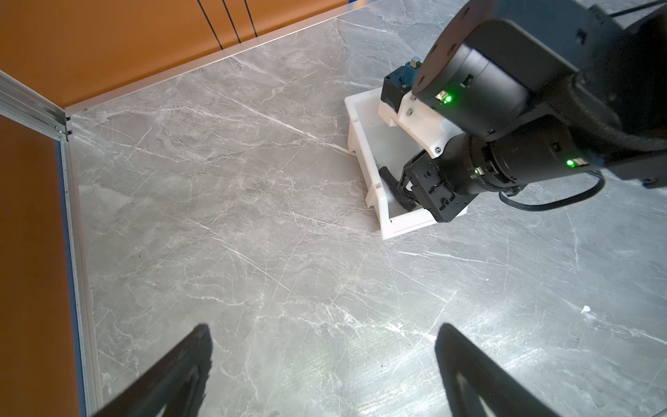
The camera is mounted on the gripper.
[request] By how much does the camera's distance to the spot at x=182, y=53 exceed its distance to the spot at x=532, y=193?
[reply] 9.7 centimeters
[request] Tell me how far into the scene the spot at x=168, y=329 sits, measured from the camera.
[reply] 32.5 centimeters
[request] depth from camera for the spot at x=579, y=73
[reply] 11.6 centimeters
